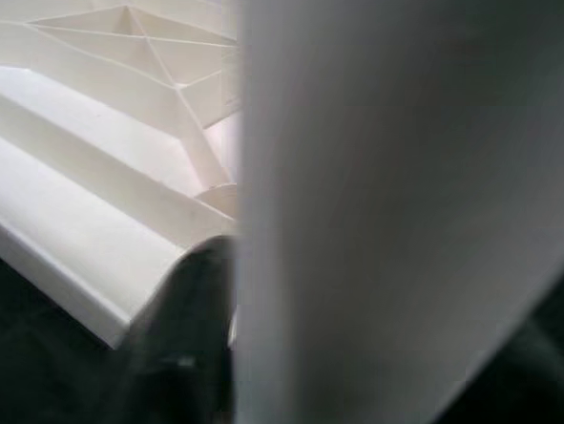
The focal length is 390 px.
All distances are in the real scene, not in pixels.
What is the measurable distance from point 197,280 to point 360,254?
0.030 m

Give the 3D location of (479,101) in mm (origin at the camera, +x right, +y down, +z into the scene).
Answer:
(23, -13, 46)

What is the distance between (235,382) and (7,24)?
0.257 m

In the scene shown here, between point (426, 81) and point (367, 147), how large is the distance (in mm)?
10

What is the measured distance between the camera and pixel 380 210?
0.054 meters

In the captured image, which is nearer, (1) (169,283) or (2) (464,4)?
(2) (464,4)

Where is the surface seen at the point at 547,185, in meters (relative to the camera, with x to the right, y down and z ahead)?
(0.037, -0.004, 0.054)

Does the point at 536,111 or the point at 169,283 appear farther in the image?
the point at 169,283

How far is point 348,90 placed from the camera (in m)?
0.048

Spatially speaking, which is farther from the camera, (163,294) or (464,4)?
(163,294)

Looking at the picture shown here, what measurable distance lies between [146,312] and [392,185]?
0.044 metres

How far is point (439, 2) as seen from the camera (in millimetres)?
42

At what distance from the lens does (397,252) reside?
56 millimetres

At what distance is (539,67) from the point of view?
43 millimetres

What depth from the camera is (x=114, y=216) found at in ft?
0.506

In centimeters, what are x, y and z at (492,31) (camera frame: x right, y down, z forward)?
(2.3, -2.0, 4.2)

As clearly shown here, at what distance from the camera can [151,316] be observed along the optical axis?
62mm

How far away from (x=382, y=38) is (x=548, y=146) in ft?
0.084

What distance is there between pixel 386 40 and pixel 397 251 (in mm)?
29

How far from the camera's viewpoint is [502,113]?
0.151ft

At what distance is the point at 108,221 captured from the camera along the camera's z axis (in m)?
0.151
